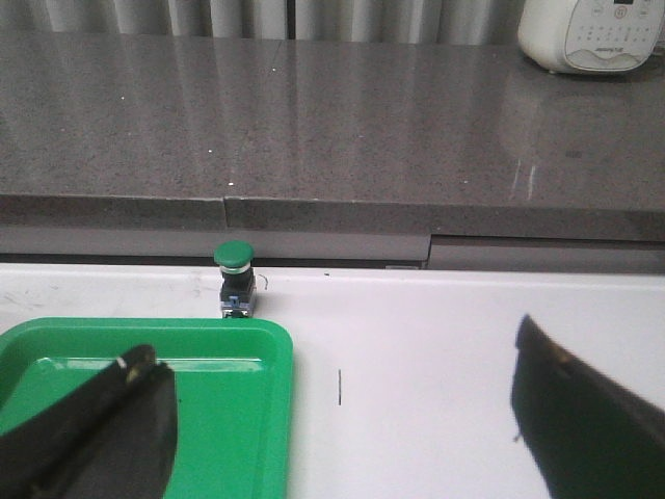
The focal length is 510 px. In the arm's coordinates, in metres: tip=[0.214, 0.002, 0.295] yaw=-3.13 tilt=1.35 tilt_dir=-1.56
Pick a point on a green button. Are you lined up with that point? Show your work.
Green button: pixel (234, 254)
Where the gripper would land if lowered straight down: below the picture
Gap right in the picture ≈ -0.096 m
Gap up in the picture ≈ 0.319 m
Picture right, in the arm's axes = (cos(yaw), sin(yaw)) = (cos(-3.13), sin(-3.13)) = (-1.000, -0.012)
Picture up, in the arm's axes = (-sin(yaw), cos(yaw)) = (0.012, -1.000)
Move = gap right × picture right + gap up × picture up = -0.096 × (-1.000, -0.012) + 0.319 × (0.012, -1.000) = (0.100, -0.318) m
New position = tip + move = (0.214, 0.002) + (0.100, -0.318) = (0.314, -0.316) m
Length of the move = √(0.100² + (-0.318)²) = 0.333 m
Lined up (within 0.02 m)? 0.333 ≥ 0.02, so no
